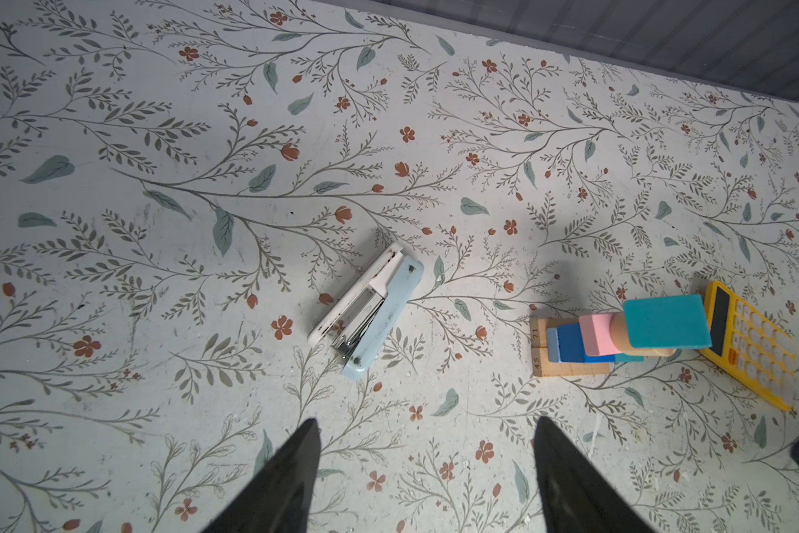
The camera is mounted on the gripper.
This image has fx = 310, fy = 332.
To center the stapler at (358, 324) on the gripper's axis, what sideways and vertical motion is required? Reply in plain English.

Move the gripper 5.0cm left and 6.0cm down.

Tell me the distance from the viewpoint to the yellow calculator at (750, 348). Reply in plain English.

34.3cm or so.

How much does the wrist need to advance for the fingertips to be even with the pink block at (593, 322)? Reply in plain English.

12.7cm or so.

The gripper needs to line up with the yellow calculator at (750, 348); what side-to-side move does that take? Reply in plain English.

It's 36.9cm right.

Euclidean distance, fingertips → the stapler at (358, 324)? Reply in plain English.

Close to 15.3cm.

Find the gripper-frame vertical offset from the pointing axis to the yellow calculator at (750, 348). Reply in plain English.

Go 14.8cm down.

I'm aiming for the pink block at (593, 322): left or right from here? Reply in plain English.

My answer: right.

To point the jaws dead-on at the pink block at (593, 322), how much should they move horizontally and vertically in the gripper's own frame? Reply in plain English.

Move 13.1cm right and 5.7cm down.

